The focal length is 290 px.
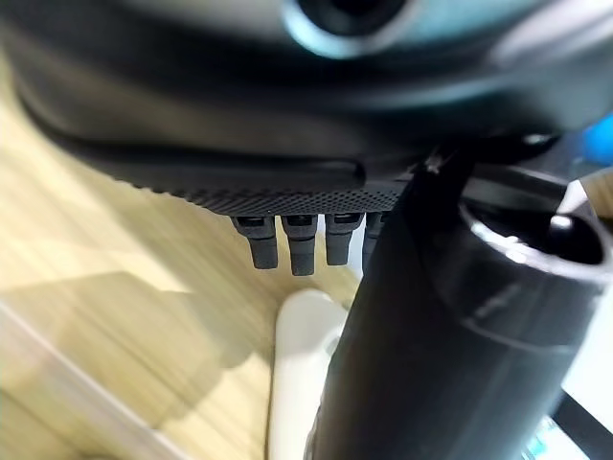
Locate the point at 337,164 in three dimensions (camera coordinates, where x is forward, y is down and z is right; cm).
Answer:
(6.0, -1.6, 0.4)

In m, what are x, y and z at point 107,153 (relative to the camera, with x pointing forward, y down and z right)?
(0.058, -0.018, -0.042)

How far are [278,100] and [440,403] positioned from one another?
2.44 inches

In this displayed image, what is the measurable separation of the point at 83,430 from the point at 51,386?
21 mm

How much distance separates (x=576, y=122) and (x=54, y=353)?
179mm

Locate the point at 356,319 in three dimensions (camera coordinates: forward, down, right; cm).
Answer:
(6.6, 1.7, 0.9)

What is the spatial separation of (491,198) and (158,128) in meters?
0.062

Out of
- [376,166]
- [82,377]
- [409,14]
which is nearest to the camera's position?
[409,14]

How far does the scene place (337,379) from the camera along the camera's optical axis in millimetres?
69

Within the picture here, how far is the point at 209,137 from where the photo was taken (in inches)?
2.15

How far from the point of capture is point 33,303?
120 mm

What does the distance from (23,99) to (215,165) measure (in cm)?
3.4

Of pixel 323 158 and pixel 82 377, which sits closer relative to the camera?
pixel 323 158

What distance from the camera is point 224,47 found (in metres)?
0.044

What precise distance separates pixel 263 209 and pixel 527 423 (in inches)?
3.14

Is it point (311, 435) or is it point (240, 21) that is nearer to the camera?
point (240, 21)

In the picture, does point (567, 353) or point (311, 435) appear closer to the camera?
point (567, 353)

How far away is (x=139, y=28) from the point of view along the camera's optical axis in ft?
0.133

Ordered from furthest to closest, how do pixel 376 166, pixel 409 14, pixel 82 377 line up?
1. pixel 82 377
2. pixel 376 166
3. pixel 409 14

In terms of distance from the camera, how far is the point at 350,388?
0.214 ft

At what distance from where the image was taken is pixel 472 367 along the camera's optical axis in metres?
0.052

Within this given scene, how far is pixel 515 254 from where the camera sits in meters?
0.047

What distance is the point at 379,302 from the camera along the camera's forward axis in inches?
2.41
